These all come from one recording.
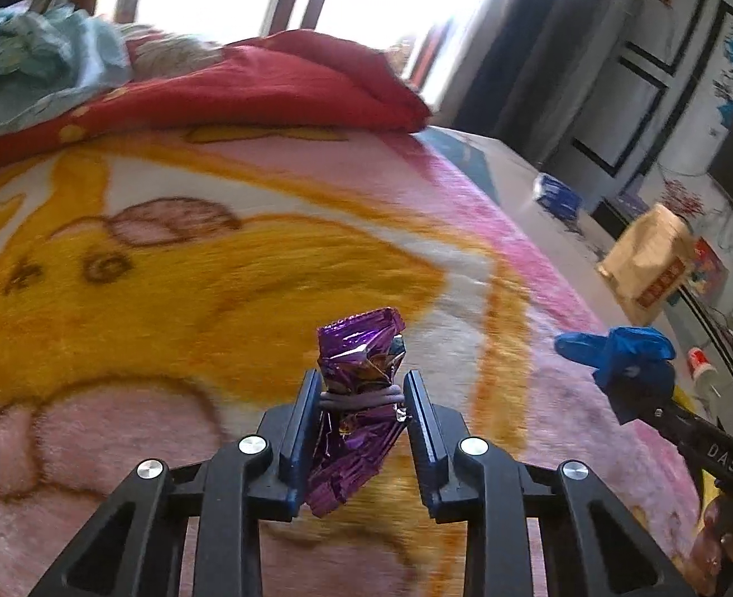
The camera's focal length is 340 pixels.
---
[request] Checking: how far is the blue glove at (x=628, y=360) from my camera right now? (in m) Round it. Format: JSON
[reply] {"result_m": 0.16}
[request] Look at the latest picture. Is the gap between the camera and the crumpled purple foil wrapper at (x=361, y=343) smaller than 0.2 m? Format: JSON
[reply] {"result": true}
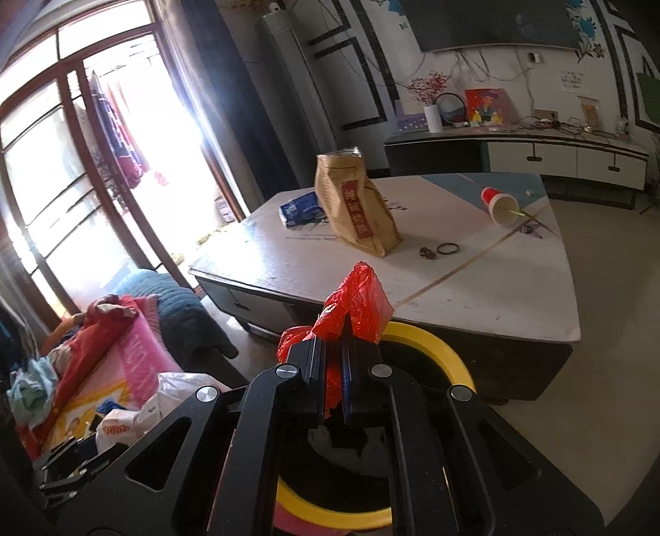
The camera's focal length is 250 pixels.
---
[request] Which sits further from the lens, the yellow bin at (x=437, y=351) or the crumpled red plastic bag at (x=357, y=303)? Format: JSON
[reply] {"result": "yellow bin"}
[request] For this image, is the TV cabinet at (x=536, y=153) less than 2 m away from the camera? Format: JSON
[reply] {"result": true}
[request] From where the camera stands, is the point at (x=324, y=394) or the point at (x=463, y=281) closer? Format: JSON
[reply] {"result": "point at (x=324, y=394)"}
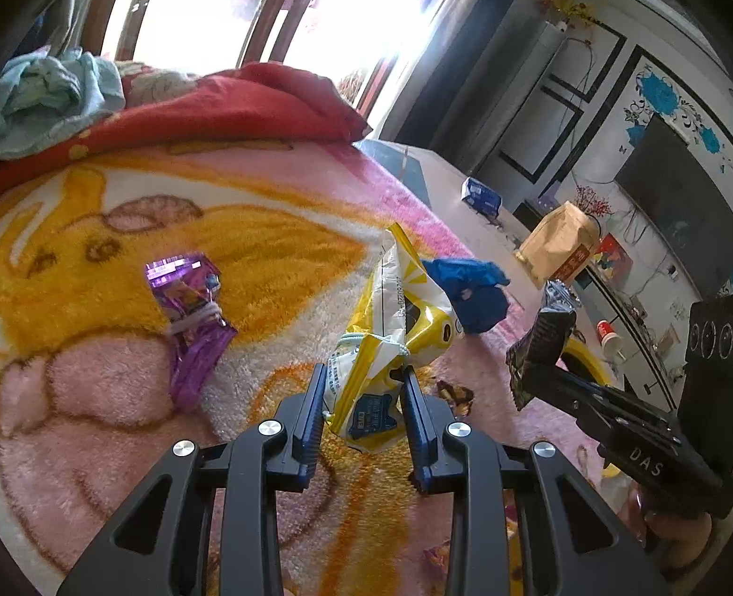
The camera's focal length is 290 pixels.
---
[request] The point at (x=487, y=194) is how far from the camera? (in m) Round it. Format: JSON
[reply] {"result_m": 0.95}
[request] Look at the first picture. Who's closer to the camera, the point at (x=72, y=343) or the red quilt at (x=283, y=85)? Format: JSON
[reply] {"result": "point at (x=72, y=343)"}
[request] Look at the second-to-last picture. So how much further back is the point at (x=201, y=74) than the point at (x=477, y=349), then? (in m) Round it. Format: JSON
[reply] {"result_m": 0.85}
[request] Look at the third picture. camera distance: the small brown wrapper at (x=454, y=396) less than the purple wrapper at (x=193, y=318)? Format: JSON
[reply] {"result": false}
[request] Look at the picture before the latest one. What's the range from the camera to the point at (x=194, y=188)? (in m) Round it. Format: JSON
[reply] {"result_m": 2.39}
